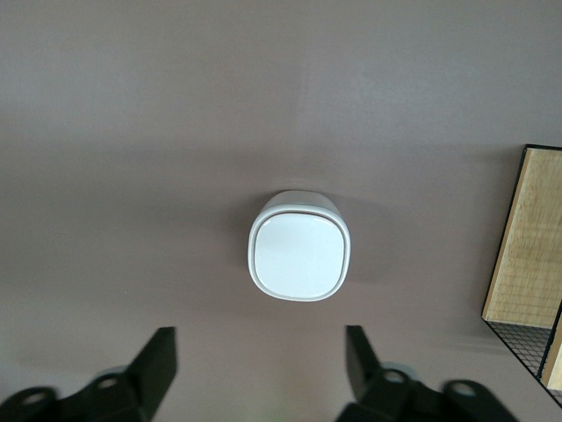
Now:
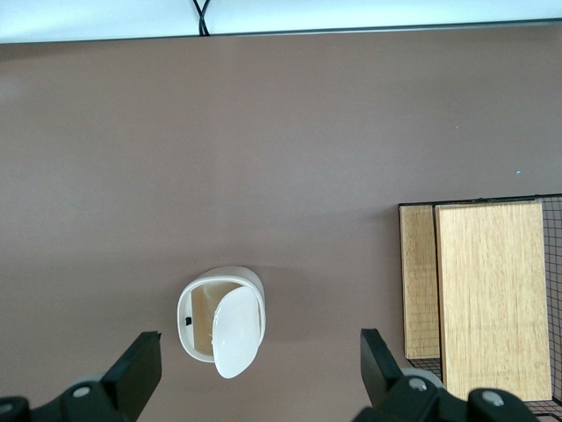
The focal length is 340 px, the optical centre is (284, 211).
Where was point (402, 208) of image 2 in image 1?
[531, 151]
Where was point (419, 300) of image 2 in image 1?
[519, 262]
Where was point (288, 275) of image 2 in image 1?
[369, 210]
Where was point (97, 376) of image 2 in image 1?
[150, 283]
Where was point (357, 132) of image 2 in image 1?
[499, 39]
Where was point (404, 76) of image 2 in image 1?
out of view
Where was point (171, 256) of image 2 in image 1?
[238, 169]
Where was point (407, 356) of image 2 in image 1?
[485, 318]
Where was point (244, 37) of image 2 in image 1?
out of view
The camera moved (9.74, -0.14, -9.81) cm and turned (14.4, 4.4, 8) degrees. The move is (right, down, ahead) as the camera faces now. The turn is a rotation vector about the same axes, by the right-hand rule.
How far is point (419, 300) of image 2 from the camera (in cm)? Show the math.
In image 1: (519, 262)
Lens distortion: small
Without the rotation = (519, 262) rotated by (-14.4, -4.4, -8) degrees = (505, 316)
Parallax in x = 505 - 419 = 86 px
Pixels from centre = 505 - 284 = 221 px
Depth = (focal length * move right - pixels from centre * move ahead) / parallax = (340 * 9.74 - 221 * (-9.81)) / 86 = (3311.6 - (-2168.01)) / 86 = 5479.61 / 86 = 63.7 cm
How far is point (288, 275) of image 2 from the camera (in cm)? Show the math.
In image 1: (369, 210)
Lens distortion: small
Without the rotation = (369, 210) rotated by (-14.4, -4.4, -8) degrees = (349, 286)
Parallax in x = 349 - 288 = 61 px
Pixels from centre = 349 - 284 = 65 px
Depth = (focal length * move right - pixels from centre * move ahead) / parallax = (340 * 9.74 - 65 * (-9.81)) / 61 = (3311.6 - (-637.65)) / 61 = 3949.25 / 61 = 64.7 cm
